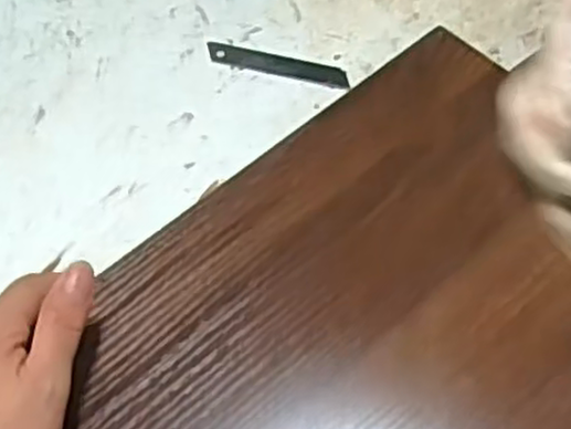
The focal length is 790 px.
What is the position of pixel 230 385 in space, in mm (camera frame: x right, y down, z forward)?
(-26, 80, 371)

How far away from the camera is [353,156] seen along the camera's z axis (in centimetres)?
43.3

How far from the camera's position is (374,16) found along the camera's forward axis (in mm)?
564

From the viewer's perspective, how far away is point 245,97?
0.521m

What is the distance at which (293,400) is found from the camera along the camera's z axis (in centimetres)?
36.6

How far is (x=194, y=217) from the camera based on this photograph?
419 mm

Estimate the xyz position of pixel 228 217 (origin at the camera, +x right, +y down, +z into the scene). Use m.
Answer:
(-0.030, 0.002, 0.417)

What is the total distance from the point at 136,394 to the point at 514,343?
181 mm

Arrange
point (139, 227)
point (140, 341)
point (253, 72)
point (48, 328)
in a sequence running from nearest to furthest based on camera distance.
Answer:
1. point (48, 328)
2. point (140, 341)
3. point (139, 227)
4. point (253, 72)

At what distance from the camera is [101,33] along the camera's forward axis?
55.6 centimetres

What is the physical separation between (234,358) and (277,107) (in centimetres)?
19.5

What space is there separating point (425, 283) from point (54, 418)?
0.616ft

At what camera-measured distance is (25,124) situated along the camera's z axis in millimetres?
513

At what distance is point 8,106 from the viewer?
0.522m

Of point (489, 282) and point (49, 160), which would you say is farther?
point (49, 160)

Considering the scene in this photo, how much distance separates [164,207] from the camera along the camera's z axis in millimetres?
479

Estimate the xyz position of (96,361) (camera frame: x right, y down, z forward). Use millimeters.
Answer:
(-90, 70, 378)

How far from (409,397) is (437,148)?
0.144m

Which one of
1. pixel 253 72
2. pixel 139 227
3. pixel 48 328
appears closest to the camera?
pixel 48 328

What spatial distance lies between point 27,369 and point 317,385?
130 millimetres

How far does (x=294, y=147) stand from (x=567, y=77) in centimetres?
14.7

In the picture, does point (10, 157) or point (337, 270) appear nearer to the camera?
point (337, 270)
